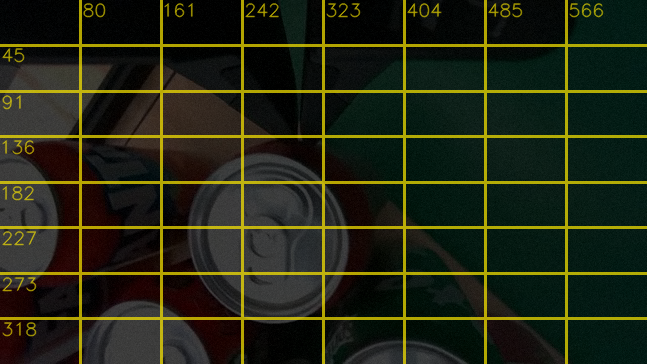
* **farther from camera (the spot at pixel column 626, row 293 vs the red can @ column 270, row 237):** the spot at pixel column 626, row 293
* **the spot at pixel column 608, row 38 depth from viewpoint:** 9 inches
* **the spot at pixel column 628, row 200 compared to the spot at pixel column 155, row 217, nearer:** the spot at pixel column 155, row 217
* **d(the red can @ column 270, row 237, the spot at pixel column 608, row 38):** 11 inches
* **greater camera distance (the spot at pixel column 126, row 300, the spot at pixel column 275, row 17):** the spot at pixel column 126, row 300
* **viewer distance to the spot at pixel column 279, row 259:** 4 inches
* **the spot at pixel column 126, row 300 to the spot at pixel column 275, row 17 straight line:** 4 inches
